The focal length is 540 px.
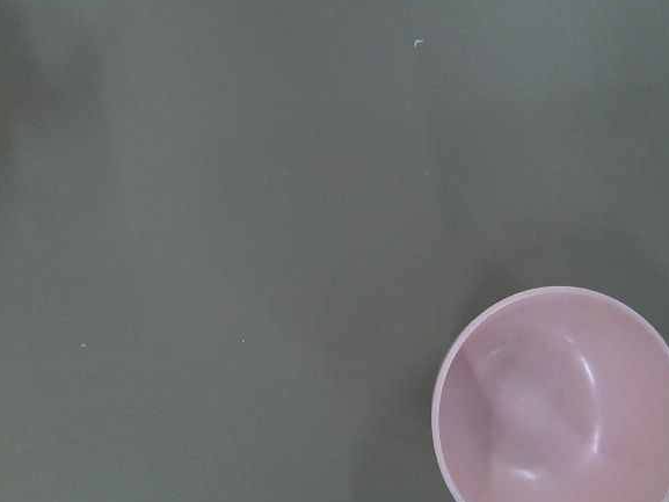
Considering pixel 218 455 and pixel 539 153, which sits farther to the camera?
pixel 539 153

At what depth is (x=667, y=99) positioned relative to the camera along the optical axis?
33.7cm

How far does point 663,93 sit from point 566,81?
0.07 m

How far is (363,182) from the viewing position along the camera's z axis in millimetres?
321

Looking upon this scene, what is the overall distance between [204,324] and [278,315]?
42mm

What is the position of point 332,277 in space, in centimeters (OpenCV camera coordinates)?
(-0.1, 1.6, 31.5)

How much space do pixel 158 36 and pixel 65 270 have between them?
147 millimetres

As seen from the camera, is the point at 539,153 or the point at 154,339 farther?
the point at 539,153

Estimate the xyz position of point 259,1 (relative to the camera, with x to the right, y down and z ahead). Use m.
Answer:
(-0.046, -0.151, 0.329)

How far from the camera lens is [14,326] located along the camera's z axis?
0.30 m

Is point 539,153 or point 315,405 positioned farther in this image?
point 539,153

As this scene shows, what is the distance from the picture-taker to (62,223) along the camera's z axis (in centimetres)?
30.9

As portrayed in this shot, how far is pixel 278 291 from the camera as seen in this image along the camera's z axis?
0.31 metres

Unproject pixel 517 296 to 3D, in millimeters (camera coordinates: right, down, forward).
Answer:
(94, 23, 274)

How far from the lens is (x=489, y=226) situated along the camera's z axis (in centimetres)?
32.3

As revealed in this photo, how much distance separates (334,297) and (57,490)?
183mm

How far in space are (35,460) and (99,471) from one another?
0.113 feet

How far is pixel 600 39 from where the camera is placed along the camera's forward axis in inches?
13.32

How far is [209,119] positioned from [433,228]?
0.483 ft

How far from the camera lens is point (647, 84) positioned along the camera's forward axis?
1.106 ft

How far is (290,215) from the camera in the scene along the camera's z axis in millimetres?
317
